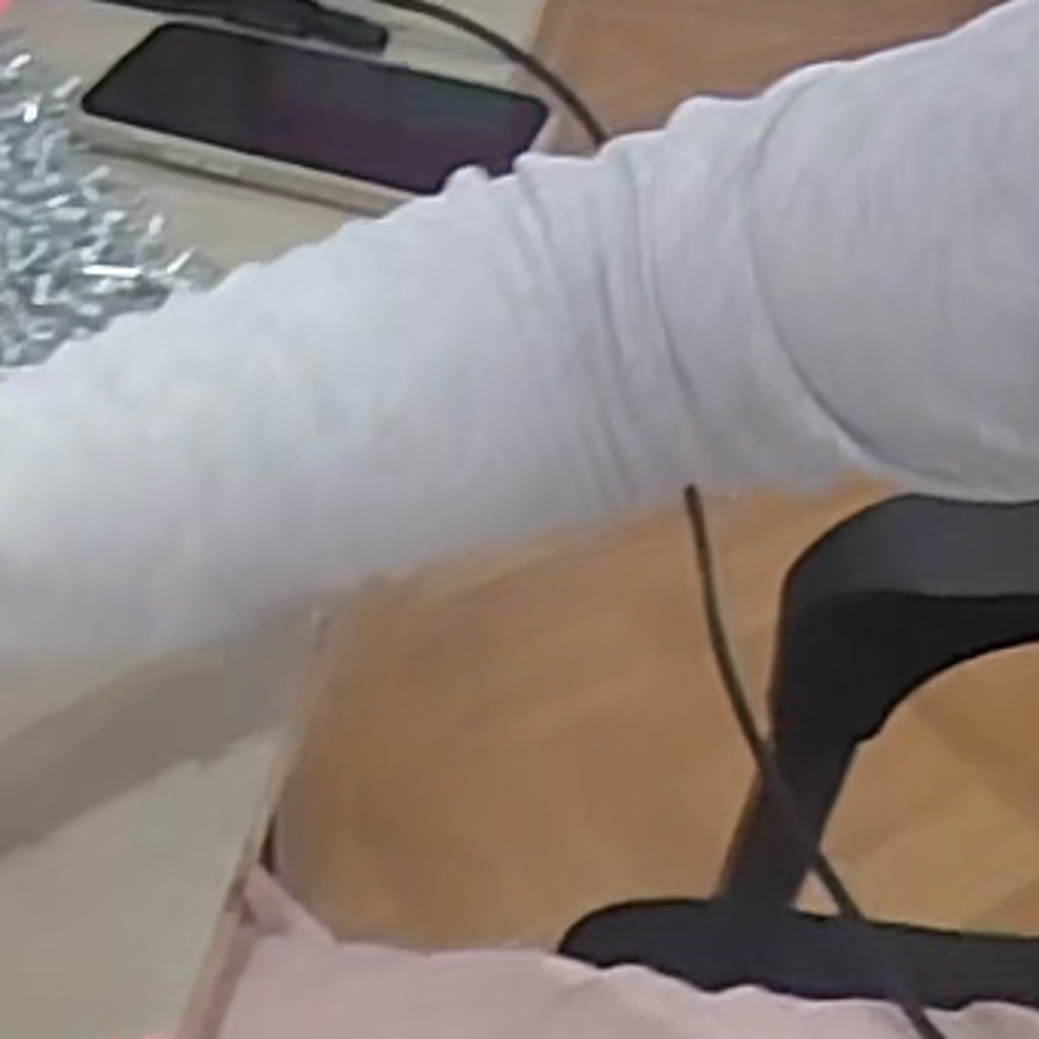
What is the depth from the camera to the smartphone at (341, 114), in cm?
55.5
